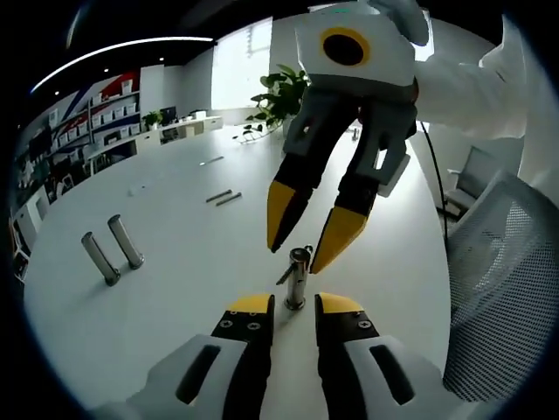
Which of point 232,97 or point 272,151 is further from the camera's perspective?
point 232,97

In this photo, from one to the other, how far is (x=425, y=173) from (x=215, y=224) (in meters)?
2.43

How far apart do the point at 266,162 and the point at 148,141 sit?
2676mm

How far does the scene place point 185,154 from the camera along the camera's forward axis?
22.05 inches

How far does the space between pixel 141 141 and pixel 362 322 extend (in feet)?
9.98

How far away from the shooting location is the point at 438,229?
9.89 inches

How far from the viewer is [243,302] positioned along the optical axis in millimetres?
92

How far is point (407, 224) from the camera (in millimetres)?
261

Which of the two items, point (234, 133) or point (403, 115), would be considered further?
point (234, 133)

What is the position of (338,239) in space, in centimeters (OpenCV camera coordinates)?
(2.9, 1.6, 10.9)

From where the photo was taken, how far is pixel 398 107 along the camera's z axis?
9.4 cm

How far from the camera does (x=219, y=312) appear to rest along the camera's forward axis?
137 mm

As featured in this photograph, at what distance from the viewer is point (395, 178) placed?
99mm

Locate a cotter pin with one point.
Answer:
(285,275)

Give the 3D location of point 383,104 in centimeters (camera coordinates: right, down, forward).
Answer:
(6.4, -7.5, 9.9)

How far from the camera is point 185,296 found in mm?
145

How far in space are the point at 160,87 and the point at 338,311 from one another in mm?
5829

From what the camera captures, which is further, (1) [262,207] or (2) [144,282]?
(1) [262,207]
